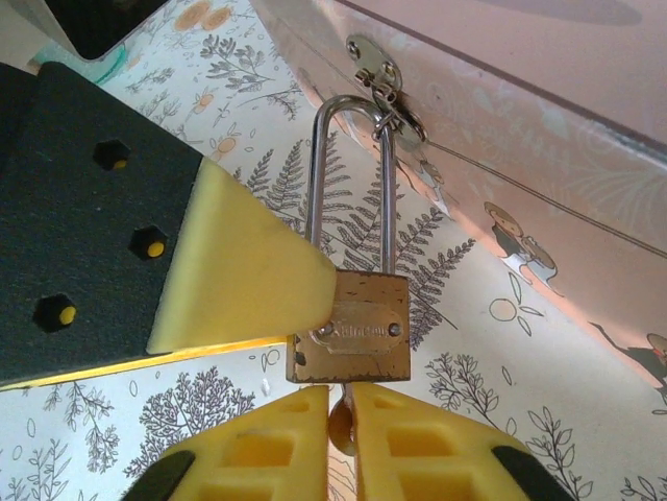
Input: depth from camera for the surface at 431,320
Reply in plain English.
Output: About 14.3 cm.
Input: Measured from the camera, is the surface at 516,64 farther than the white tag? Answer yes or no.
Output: I don't see the white tag anywhere in the frame.
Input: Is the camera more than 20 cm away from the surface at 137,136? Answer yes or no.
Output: No
